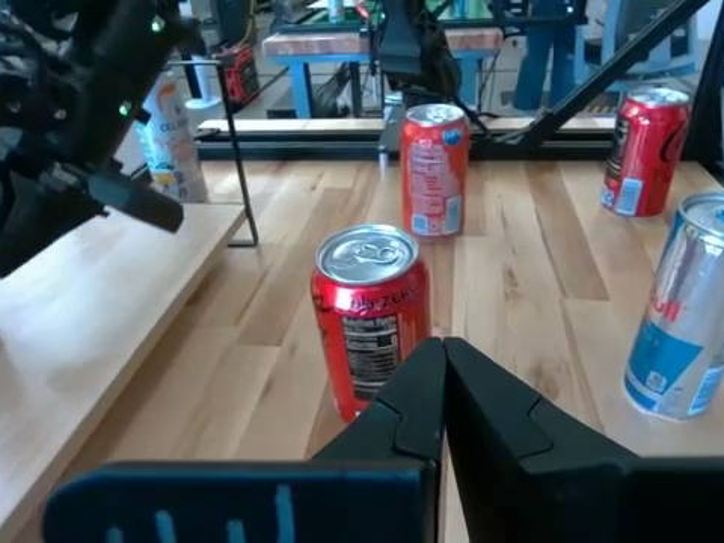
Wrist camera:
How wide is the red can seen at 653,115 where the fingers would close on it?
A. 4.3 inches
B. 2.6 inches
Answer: B.
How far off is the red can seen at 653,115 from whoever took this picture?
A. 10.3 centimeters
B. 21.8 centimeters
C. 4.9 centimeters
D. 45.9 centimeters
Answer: D.
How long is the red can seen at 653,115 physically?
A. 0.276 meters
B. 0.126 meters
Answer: B.
